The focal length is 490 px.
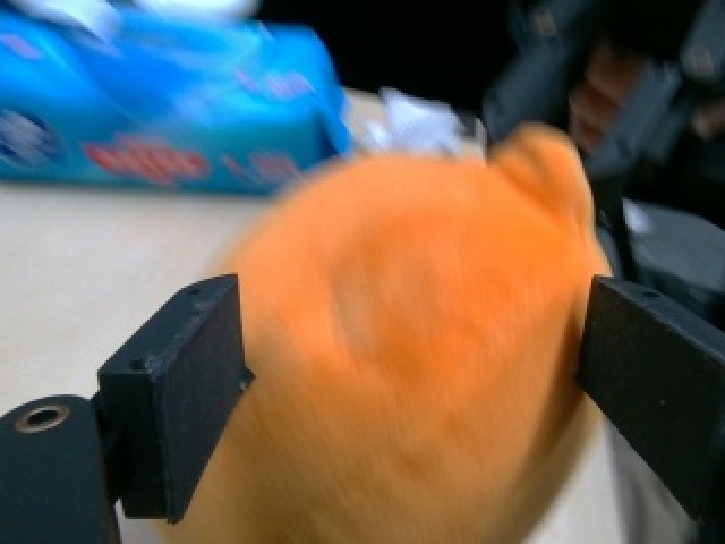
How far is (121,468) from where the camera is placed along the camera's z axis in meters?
0.064

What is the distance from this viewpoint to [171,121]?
259 mm

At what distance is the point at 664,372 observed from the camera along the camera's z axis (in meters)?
0.069

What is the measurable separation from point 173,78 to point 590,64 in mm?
202

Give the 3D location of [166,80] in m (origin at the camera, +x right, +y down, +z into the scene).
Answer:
(-0.102, -0.100, 0.257)

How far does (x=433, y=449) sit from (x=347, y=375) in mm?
18

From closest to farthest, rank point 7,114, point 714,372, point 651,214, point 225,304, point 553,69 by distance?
point 714,372, point 225,304, point 553,69, point 7,114, point 651,214

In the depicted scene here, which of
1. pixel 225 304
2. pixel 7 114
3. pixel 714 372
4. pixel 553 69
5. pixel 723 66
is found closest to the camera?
pixel 714 372

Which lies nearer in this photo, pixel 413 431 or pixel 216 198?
pixel 413 431

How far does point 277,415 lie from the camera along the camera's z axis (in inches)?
3.22

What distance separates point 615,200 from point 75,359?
20.5 cm

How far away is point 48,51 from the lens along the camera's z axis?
0.827 ft

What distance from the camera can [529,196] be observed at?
96 mm

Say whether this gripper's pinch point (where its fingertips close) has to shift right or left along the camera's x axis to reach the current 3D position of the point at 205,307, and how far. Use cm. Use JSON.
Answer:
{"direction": "left", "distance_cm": 3.6}

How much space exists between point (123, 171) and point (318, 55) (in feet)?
0.459

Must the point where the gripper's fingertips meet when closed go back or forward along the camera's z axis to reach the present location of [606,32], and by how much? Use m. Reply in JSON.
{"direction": "forward", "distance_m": 0.055}

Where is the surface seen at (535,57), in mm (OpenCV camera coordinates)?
(52, -64, 145)

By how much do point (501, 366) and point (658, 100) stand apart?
0.089m

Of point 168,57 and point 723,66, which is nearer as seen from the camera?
point 723,66

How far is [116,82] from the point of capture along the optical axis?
0.253 meters

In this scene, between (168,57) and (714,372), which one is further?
(168,57)

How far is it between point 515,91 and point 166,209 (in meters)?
0.209

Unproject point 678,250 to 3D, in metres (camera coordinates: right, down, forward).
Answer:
(0.952, -0.065, 1.459)

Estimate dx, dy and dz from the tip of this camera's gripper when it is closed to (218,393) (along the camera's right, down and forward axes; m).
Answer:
(-0.034, 0.012, -0.035)

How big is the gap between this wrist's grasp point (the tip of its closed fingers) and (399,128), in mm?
273

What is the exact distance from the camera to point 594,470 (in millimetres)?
193

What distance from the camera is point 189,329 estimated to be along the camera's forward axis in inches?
2.86
